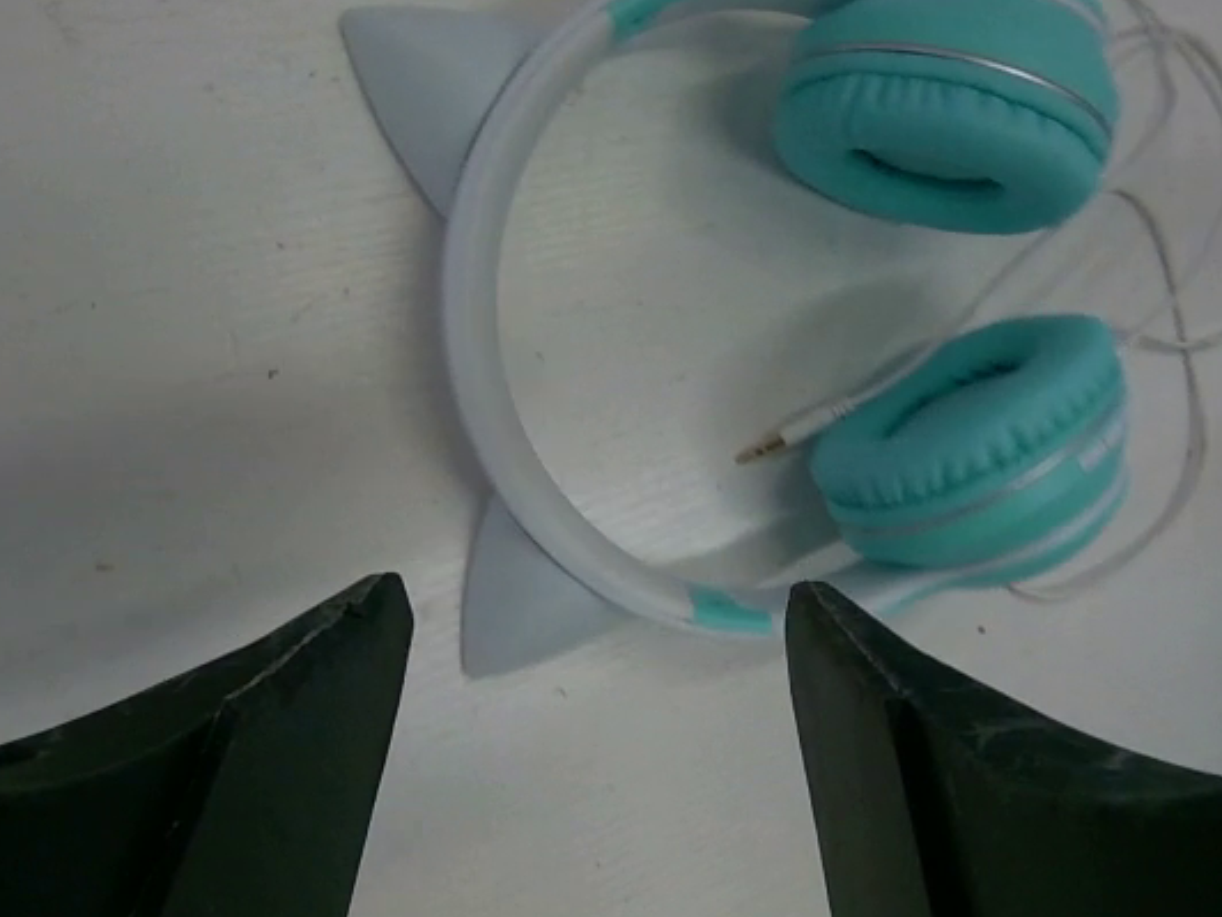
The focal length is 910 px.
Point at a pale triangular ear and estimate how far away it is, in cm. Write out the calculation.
Position in the image: (430, 65)
Endpoints: (347, 52), (482, 121)
Size in the image = sqrt((482 - 347)^2 + (121 - 52)^2) = 152 px
True size: about 3.4 cm
Distance from the camera = focal length * true size / size in the image = 910 * 3.4 / 152 = 20.4 cm
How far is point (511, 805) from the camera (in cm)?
25.4
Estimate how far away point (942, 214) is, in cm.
24.2
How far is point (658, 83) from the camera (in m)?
0.235
